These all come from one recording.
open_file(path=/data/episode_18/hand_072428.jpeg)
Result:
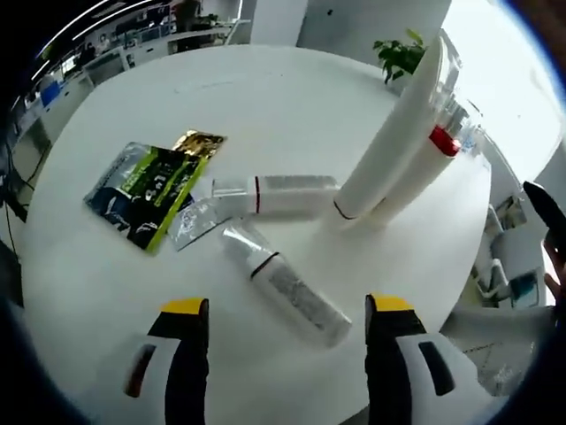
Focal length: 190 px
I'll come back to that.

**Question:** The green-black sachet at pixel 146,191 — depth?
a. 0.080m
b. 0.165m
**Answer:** b. 0.165m

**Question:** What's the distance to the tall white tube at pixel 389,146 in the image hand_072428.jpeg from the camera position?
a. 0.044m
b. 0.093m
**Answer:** b. 0.093m

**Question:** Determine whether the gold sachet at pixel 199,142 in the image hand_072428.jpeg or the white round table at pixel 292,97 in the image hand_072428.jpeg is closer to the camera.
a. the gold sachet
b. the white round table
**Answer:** a. the gold sachet

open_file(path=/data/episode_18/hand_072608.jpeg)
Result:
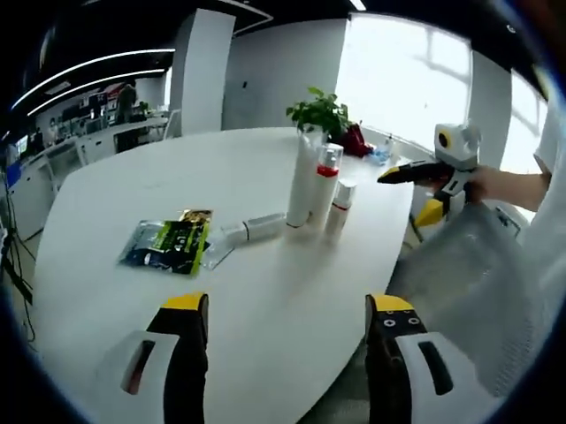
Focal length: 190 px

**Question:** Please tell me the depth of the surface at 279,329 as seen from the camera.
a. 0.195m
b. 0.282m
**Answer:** a. 0.195m

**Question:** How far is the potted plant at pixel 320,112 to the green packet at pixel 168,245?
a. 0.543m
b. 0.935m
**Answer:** b. 0.935m

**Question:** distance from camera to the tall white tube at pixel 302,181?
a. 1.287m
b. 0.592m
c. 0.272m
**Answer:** c. 0.272m

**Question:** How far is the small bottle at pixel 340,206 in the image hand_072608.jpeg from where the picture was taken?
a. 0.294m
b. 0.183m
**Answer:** a. 0.294m

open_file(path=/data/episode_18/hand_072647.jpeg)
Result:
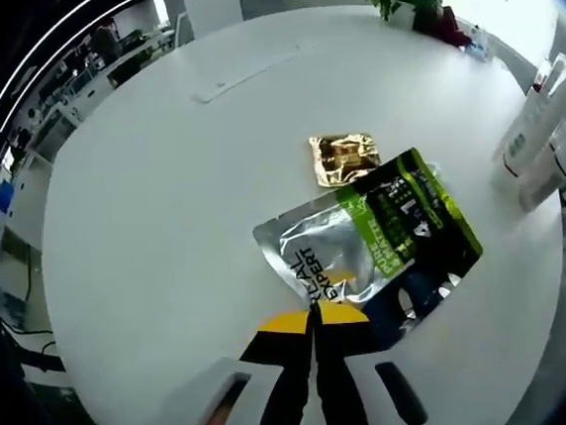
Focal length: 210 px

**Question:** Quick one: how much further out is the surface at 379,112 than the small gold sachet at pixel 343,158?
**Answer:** 0.030m

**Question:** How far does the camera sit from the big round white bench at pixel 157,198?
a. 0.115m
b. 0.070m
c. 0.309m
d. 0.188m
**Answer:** d. 0.188m

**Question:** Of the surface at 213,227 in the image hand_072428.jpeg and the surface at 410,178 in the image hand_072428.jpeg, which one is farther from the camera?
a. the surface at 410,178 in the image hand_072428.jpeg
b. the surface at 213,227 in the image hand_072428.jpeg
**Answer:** b. the surface at 213,227 in the image hand_072428.jpeg

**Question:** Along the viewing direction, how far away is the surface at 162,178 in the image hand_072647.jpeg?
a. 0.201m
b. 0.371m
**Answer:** a. 0.201m

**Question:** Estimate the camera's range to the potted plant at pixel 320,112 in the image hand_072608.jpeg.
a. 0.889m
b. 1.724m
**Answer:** a. 0.889m

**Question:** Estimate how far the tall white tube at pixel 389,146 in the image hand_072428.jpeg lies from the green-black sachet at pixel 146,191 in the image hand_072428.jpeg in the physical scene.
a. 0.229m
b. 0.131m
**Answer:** a. 0.229m

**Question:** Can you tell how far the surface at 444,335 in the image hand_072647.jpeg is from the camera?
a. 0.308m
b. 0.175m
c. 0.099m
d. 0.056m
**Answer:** c. 0.099m

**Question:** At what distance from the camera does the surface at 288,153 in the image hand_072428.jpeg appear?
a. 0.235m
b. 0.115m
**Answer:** a. 0.235m

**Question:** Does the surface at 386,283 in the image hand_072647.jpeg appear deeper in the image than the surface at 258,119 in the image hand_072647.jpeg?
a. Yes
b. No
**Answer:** b. No

